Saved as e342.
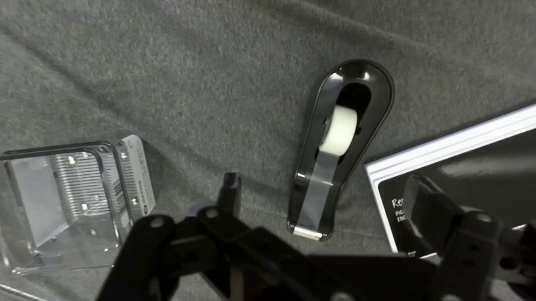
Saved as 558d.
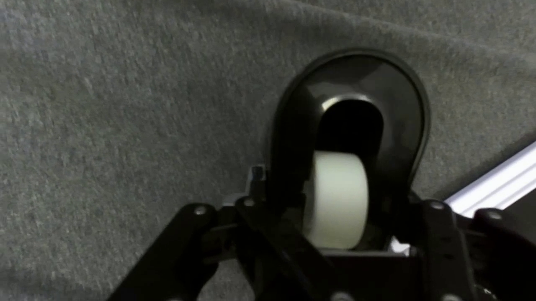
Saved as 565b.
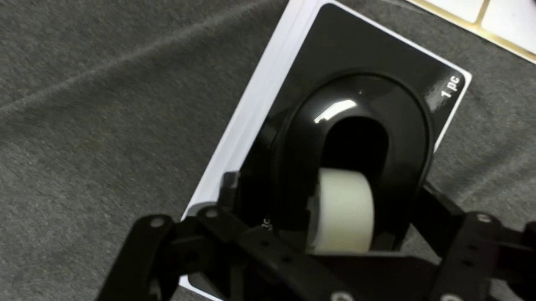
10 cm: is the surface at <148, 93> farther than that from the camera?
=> Yep
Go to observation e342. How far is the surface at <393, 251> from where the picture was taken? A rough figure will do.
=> Roughly 35 cm.
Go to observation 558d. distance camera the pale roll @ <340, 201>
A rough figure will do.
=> Approximately 13 cm.
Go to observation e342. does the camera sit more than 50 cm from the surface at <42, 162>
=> Nope
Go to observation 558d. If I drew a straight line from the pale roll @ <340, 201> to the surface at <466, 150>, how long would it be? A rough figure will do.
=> Close to 13 cm.
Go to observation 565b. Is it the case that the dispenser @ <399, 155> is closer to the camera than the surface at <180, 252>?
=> Nope
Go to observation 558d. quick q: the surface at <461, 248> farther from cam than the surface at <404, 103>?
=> Nope
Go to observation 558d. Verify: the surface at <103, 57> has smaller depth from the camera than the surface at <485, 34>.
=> Yep
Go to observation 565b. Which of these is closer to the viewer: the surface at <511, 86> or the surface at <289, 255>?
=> Going with the surface at <289, 255>.
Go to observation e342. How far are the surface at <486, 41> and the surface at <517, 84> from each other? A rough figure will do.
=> It's about 6 cm.
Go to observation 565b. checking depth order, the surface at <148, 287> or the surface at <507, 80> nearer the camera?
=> That's the surface at <148, 287>.
